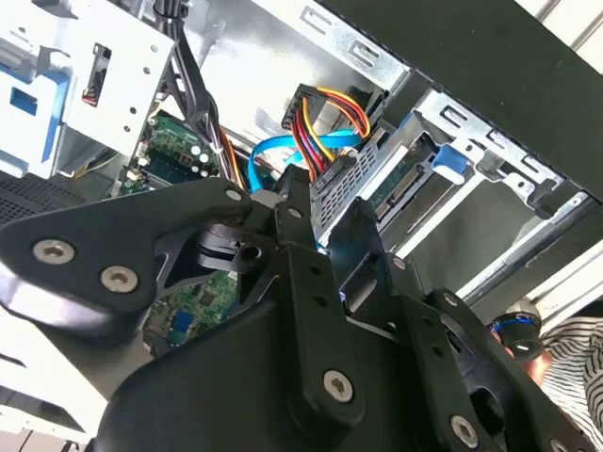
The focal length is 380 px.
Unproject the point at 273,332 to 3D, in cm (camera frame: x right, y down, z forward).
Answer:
(-0.5, 2.2, 7.6)

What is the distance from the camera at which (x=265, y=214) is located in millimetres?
116

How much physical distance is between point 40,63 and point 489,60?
181 mm

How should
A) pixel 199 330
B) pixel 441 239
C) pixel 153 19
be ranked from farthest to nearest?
pixel 199 330
pixel 441 239
pixel 153 19

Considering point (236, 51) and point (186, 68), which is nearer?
point (186, 68)

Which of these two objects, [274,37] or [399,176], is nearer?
[399,176]

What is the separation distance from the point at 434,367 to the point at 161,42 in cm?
15.3

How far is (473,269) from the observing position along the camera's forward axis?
228 millimetres

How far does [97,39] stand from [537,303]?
1.674 feet

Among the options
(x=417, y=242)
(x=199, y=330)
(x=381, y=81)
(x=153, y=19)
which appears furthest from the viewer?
(x=199, y=330)

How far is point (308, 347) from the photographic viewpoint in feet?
0.223

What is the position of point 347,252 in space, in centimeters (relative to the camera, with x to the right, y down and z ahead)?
(1.7, 1.0, 13.4)

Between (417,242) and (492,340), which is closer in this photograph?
(492,340)

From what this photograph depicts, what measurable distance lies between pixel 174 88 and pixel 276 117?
125mm

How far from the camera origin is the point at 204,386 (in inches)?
2.36

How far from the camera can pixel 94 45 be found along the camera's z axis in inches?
6.03

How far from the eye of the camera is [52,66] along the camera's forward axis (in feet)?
0.520

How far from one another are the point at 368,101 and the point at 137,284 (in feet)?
0.833

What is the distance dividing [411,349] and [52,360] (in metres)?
0.070

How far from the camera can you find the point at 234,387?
6.2 cm

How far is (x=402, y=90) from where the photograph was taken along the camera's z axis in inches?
5.99

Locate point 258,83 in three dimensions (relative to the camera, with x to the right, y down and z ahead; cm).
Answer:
(-3.5, -11.9, 31.6)

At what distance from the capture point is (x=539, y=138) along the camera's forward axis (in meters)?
0.155
